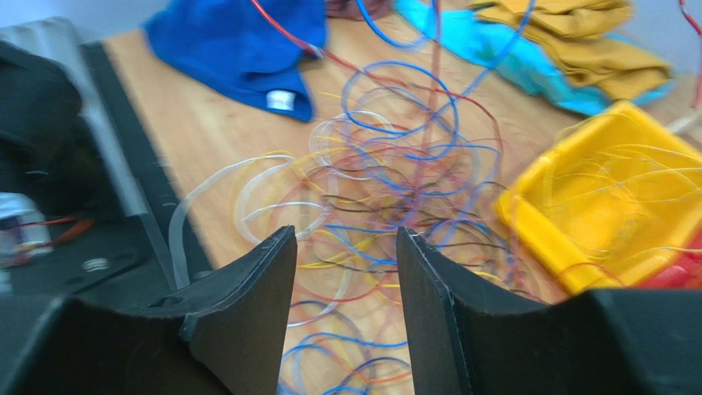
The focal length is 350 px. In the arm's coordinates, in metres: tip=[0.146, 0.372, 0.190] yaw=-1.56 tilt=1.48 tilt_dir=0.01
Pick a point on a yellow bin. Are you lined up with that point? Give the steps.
Yellow bin: at (600, 206)
Going straight down, the gripper lands at: (331, 335)
Gap right in the picture ≈ 0.288 m
Gap up in the picture ≈ 0.136 m
Picture right, in the arm's axes = (cos(yaw), sin(yaw)) = (cos(-1.56), sin(-1.56)) = (0.011, -1.000)
Picture up, in the arm's axes = (-sin(yaw), cos(yaw)) = (1.000, 0.011)
Move = gap right × picture right + gap up × picture up = 0.288 × (0.011, -1.000) + 0.136 × (1.000, 0.011) = (0.139, -0.287) m
Goal = tip + move = (0.146, 0.372) + (0.139, -0.287) = (0.285, 0.085) m
Distance to move = √(0.139² + (-0.287)²) = 0.319 m
Lined up (within 0.02 m)? 0.319 ≥ 0.02, so no
